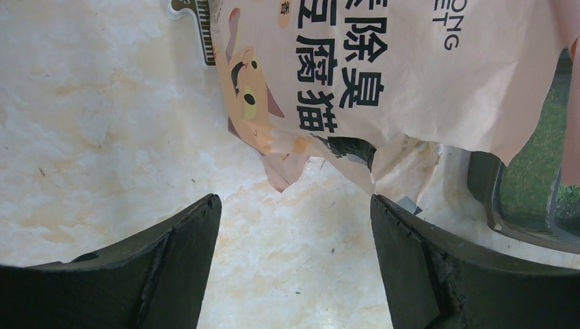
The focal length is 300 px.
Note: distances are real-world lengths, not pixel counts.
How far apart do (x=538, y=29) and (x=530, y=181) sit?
31.2cm

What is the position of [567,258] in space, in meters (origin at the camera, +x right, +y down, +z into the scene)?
(0.517, 0.178, 0.555)

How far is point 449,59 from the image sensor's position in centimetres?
14.4

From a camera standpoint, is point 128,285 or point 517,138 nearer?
point 128,285

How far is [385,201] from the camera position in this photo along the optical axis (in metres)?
0.134

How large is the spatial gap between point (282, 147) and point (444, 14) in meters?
0.153

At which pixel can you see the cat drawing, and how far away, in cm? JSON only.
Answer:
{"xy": [254, 113], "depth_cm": 21.6}

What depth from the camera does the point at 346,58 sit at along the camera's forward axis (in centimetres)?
16.2

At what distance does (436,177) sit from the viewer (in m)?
0.433

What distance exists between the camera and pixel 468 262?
0.069 m

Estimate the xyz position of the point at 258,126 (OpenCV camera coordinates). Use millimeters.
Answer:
(-28, -30, 233)

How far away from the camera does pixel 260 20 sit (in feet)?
0.638

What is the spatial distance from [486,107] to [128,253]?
0.533ft

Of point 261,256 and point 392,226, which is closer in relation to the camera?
point 392,226

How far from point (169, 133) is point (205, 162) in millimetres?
48

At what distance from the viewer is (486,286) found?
0.059 metres

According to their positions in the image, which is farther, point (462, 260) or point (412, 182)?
point (412, 182)

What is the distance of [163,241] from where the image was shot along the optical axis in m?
0.089
